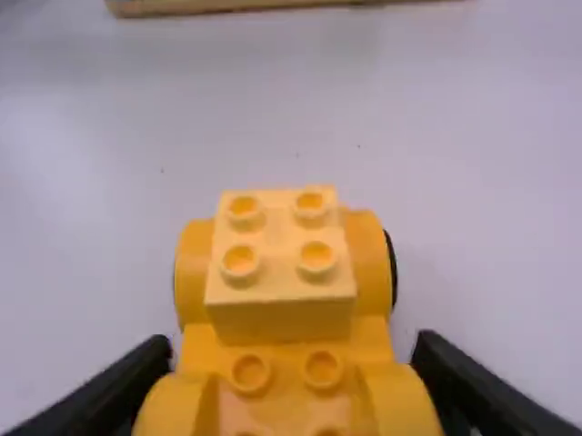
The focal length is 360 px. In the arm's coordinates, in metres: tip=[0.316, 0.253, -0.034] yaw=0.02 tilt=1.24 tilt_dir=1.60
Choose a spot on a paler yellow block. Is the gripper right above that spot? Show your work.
Paler yellow block: pixel (279, 263)
Where the gripper would land: (294, 352)
Gap right in the picture ≈ -0.002 m
Gap up in the picture ≈ 0.006 m
Picture right, in the arm's axes = (cos(yaw), sin(yaw)) = (cos(0.02), sin(0.02)) = (1.000, 0.020)
Picture up, in the arm's axes = (-sin(yaw), cos(yaw)) = (-0.020, 1.000)
Move = gap right × picture right + gap up × picture up = -0.002 × (1.000, 0.020) + 0.006 × (-0.020, 1.000) = (-0.002, 0.006) m
New position = tip + move = (0.316, 0.253) + (-0.002, 0.006) = (0.314, 0.259) m
Length of the move = √((-0.002)² + 0.006²) = 0.006 m
Lined up (within 0.02 m)? 0.006 < 0.02, so yes
